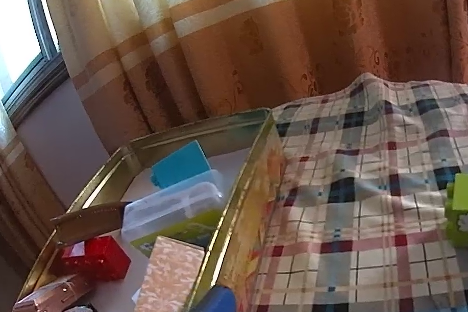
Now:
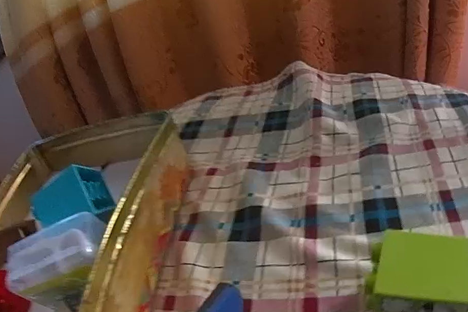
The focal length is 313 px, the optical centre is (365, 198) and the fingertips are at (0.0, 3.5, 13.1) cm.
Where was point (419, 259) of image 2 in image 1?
out of view
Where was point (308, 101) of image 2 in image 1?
[379, 103]
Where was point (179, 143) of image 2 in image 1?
[277, 135]
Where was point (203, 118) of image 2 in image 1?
[288, 121]
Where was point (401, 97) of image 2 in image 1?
[454, 96]
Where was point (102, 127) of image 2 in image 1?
[195, 127]
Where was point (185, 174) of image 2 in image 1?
[282, 160]
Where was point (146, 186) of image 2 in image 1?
[259, 160]
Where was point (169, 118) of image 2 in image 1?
[269, 113]
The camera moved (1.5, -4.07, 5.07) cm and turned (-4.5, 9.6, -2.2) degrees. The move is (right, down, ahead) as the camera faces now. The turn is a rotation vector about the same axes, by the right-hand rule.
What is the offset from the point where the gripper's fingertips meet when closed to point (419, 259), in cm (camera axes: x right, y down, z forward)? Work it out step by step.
Same point in image 1: out of view, so can't triangulate
Depth ≈ 12.2 cm
Right of the camera ≈ 2.2 cm
Down from the camera ≈ 2.5 cm
Offset = (right, down, depth) − fingertips = (2.2, 2.5, 12.2) − (0.0, 3.5, 13.1) = (2.2, -1.0, -0.9) cm
Would the fingertips close on that exact spot? maybe
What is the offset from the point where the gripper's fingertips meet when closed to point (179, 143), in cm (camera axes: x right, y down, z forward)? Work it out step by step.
Same point in image 1: (277, 135)
Lens distortion: too large to triangulate
Depth ≈ 19.2 cm
Right of the camera ≈ -13.2 cm
Down from the camera ≈ -3.9 cm
Offset = (right, down, depth) − fingertips = (-13.2, -3.9, 19.2) − (0.0, 3.5, 13.1) = (-13.2, -7.4, 6.1) cm
Would the fingertips close on that exact spot? no
